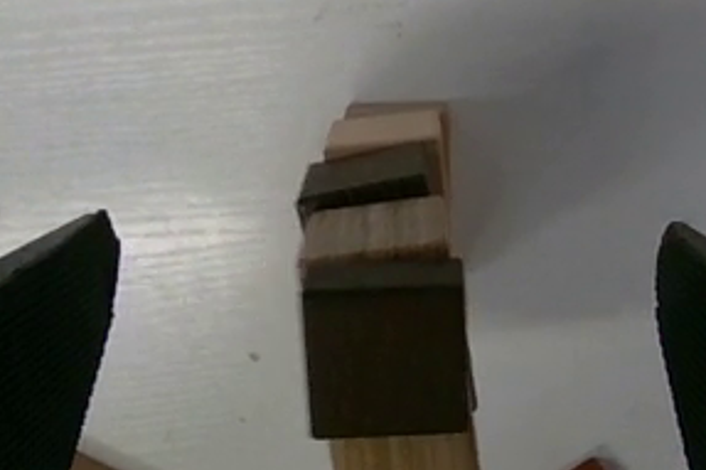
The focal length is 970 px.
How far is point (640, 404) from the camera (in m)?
0.31
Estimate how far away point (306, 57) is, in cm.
28.1
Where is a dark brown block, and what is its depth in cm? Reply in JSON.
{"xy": [382, 321], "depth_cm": 17.0}
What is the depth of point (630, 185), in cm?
28.9
